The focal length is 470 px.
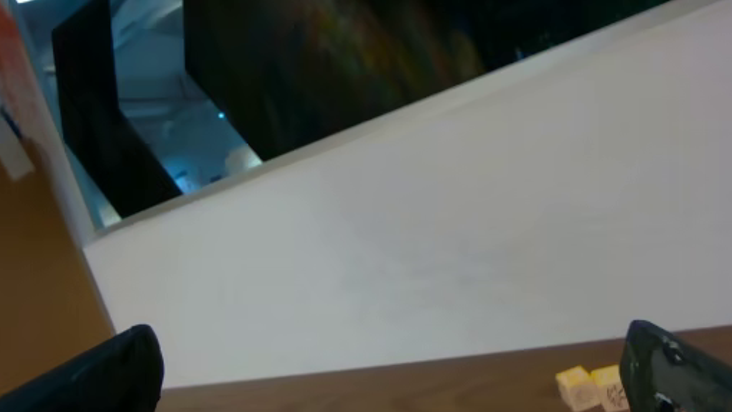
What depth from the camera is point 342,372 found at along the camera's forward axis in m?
0.771

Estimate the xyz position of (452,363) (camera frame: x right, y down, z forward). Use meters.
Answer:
(0.124, 0.224, 0.664)

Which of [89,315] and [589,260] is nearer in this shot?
[589,260]

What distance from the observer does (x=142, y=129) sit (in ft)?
3.089

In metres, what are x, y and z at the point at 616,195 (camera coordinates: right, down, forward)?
(0.291, -0.012, 0.528)

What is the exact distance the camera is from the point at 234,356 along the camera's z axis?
35.31 inches

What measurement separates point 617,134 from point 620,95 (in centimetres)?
4.3

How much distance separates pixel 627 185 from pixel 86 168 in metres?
1.051

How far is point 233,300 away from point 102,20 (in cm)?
60.8

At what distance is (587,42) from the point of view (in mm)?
504

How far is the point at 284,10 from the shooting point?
2.476 ft

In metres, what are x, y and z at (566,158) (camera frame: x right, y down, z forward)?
(0.239, -0.057, 0.545)

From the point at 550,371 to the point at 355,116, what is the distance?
0.455m

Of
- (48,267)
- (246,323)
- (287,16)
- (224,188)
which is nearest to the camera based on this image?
(287,16)

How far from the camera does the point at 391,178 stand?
0.657m

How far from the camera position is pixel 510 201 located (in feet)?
1.929

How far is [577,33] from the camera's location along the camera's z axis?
0.580 metres

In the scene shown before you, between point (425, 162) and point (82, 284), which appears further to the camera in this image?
point (82, 284)

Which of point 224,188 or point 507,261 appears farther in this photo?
point 224,188

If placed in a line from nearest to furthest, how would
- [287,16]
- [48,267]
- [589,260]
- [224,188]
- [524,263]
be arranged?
[589,260] → [524,263] → [287,16] → [224,188] → [48,267]

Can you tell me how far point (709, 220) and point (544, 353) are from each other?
25.2 cm

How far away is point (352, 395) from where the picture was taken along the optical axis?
26.91 inches

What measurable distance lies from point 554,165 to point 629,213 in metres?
0.099
